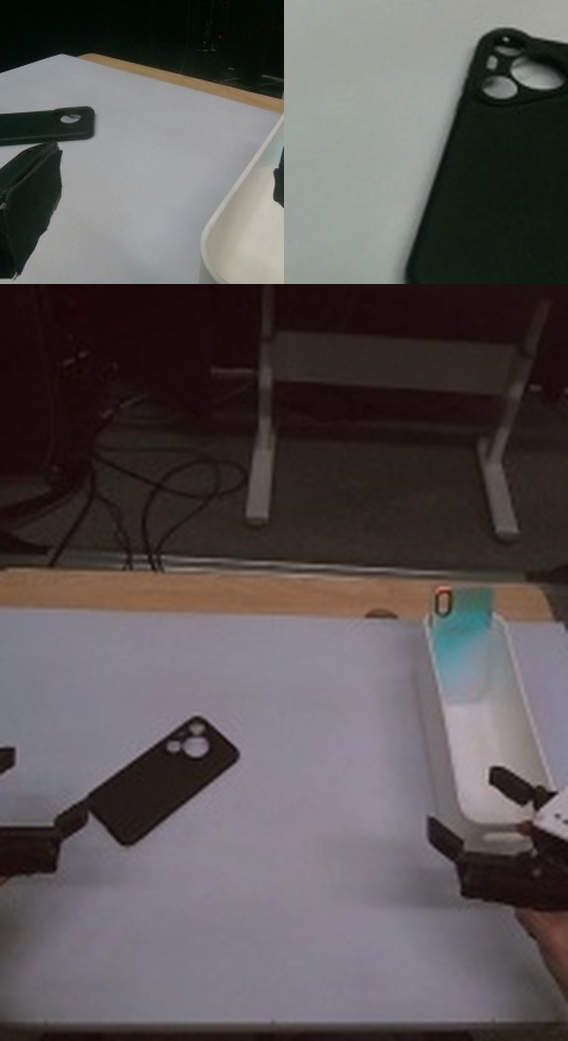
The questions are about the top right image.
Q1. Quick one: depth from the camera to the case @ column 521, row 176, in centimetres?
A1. Somewhere near 23.6 cm.

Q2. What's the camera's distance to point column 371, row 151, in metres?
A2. Its depth is about 0.257 m.

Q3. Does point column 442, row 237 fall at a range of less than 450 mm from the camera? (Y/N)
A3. Y

